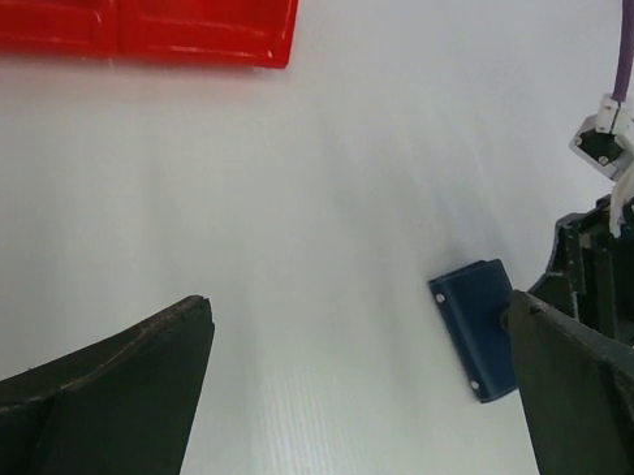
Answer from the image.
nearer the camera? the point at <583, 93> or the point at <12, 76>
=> In the depth comparison of the point at <583, 93> and the point at <12, 76>, the closer one is the point at <12, 76>.
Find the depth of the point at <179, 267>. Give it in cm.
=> The point at <179, 267> appears at a camera distance of 33.0cm.
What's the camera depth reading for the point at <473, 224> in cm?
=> Seen from the camera, the point at <473, 224> lies at a depth of 45.6cm.
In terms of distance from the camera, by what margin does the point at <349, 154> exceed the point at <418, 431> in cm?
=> The additional distance from the camera to the point at <349, 154>, beyond the point at <418, 431>, is 5.9cm.
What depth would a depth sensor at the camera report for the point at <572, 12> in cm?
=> The point at <572, 12> lies at roughly 68.8cm from the camera.
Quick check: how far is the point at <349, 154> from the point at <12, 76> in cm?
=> The direct distance between the point at <349, 154> and the point at <12, 76> works out to 23.8cm.
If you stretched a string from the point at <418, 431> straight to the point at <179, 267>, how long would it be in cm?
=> Measured in 3D, the distance from the point at <418, 431> to the point at <179, 267> is 20.4cm.
